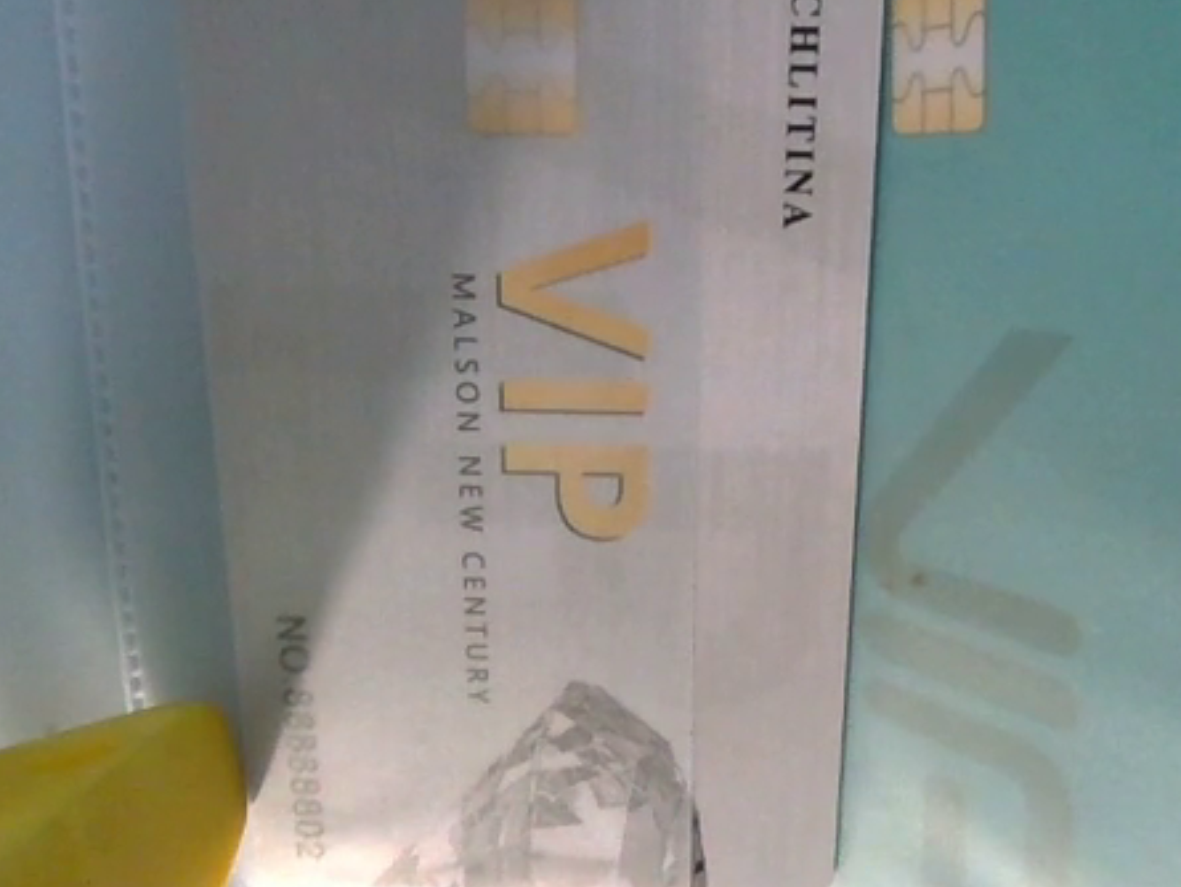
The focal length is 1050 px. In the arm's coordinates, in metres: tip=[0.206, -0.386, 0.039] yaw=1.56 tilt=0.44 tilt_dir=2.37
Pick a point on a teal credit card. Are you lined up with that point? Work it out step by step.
Teal credit card: pixel (996, 633)
Going straight down, the gripper lands at: (689, 723)
Offset right in the image ≈ 0.020 m
Offset up in the image ≈ 0.014 m
Image right, in the arm's axes = (cos(yaw), sin(yaw)) = (cos(1.56), sin(1.56)) = (0.011, 1.000)
Image up, in the arm's axes = (-sin(yaw), cos(yaw)) = (-1.000, 0.011)
Move = offset right × image right + offset up × image up = 0.020 × (0.011, 1.000) + 0.014 × (-1.000, 0.011) = (-0.014, 0.020) m
Goal = tip + move = (0.206, -0.386) + (-0.014, 0.020) = (0.192, -0.366) m
Distance to move = √((-0.014)² + 0.020²) = 0.024 m
Lined up (within 0.02 m)? 0.024 ≥ 0.02, so no
